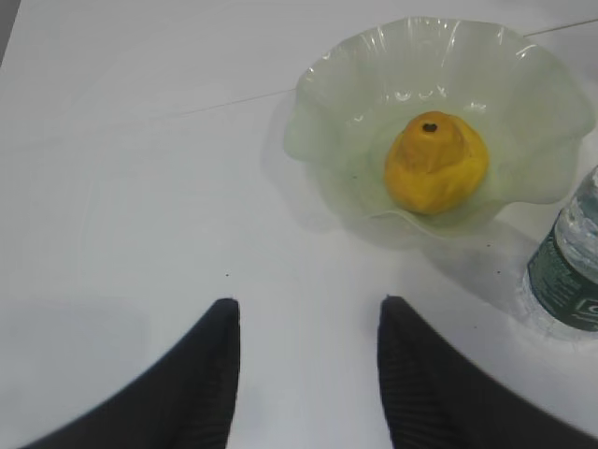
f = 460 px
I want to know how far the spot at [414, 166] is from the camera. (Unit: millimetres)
313
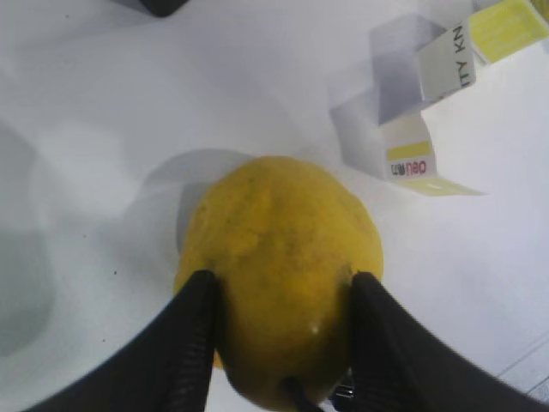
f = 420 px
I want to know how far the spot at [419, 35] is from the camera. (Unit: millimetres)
189
